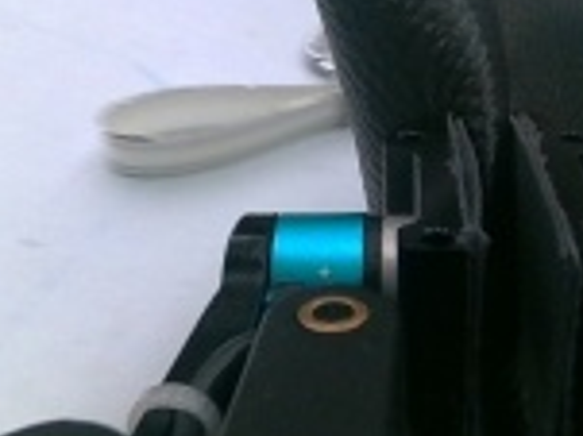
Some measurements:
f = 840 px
camera to the textured wallet at (499,63) distance pls
(Unit: cm) The depth is 12.7 cm.
camera to the spot at (360,295) distance pls
(Unit: cm) The depth is 7.7 cm.
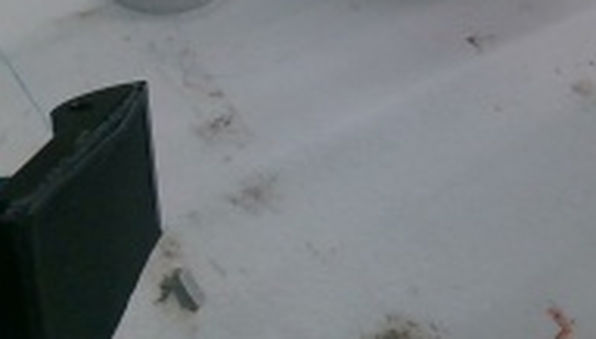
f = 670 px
camera to the spot at (305,247) distance pls
(Unit: cm) The depth is 21.8 cm.
camera to the spot at (144,200) distance pls
(Unit: cm) The depth is 9.9 cm.
